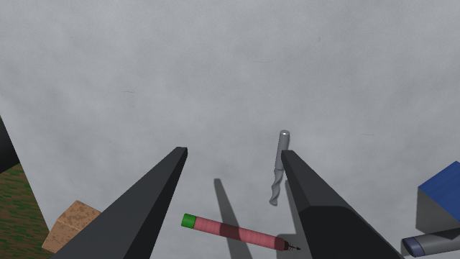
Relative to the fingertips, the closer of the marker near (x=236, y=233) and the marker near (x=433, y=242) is the marker near (x=236, y=233).
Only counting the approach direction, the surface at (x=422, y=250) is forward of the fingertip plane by eighteen millimetres.
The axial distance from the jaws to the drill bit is twenty-nine millimetres.
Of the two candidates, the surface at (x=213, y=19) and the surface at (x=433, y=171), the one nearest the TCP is the surface at (x=213, y=19).
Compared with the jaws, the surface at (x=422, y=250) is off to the right.
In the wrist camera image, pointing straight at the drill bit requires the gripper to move down.
